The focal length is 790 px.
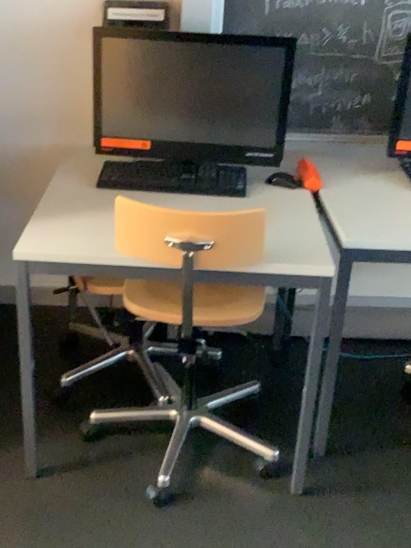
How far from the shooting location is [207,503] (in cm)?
224

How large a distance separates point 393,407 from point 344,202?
2.47 ft

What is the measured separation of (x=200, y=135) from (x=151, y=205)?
542 mm

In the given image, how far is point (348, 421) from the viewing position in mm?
2596

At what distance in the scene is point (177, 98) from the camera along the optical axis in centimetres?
236

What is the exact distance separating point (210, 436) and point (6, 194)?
1.27 meters

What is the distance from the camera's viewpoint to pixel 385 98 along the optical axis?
2784 millimetres

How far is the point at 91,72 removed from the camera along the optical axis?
2354mm

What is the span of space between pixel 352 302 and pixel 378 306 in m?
0.10

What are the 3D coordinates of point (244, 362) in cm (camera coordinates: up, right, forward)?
(-32, 14, 289)

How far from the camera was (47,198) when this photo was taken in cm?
224

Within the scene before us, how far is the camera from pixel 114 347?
9.51ft

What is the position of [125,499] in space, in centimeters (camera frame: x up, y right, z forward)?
(-63, -22, 223)

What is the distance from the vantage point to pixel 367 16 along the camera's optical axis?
2.63m

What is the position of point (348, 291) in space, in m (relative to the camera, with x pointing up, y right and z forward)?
(-0.07, 0.58, 3.27)

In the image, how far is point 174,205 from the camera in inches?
77.2
